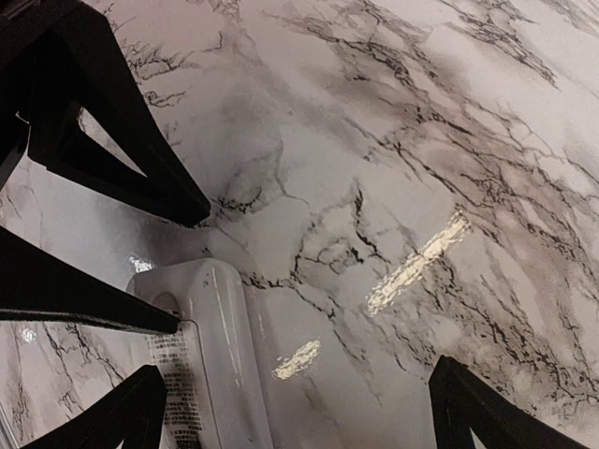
<question>If I drew a straight line from the point at x=457, y=107 to the point at x=230, y=228, how long would it be?
a. 24.4 cm
b. 5.6 cm
c. 11.7 cm</question>
<answer>c.</answer>
<question>If I drew a straight line from the point at x=207, y=88 to the point at x=349, y=363, how long would it be?
a. 2.3 cm
b. 4.3 cm
c. 14.6 cm
d. 7.9 cm</question>
<answer>c.</answer>
<question>If I drew a straight line from the point at x=127, y=267 to the point at x=125, y=313, how long would it be?
a. 39.3 cm
b. 7.0 cm
c. 22.1 cm
d. 12.4 cm</question>
<answer>b.</answer>
<question>Are the camera and the point at x=349, y=363 separated by more than 8 cm?
a. No
b. Yes</question>
<answer>b.</answer>
<question>Out of the point at x=127, y=267 and the point at x=207, y=88, which one is the farther away?
a. the point at x=207, y=88
b. the point at x=127, y=267</question>
<answer>a.</answer>
<question>Tell me: the point at x=125, y=313 or the point at x=457, y=107, which is nearer the camera?
a. the point at x=125, y=313
b. the point at x=457, y=107</question>
<answer>a.</answer>
<question>Could you estimate how far the point at x=551, y=94 is from the camera?
a. 12.4 cm
b. 8.3 cm</question>
<answer>a.</answer>
<question>For this image, determine the depth of the point at x=230, y=228.
a. 13.2 cm
b. 27.7 cm</question>
<answer>a.</answer>
